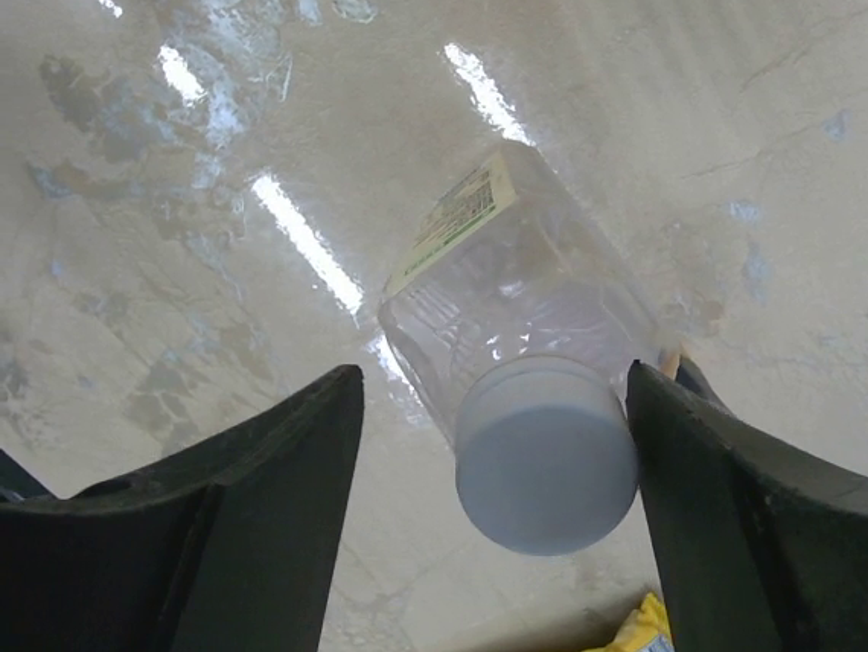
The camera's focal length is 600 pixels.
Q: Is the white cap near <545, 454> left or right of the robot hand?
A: Right, that's it.
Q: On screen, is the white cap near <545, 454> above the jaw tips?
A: No.
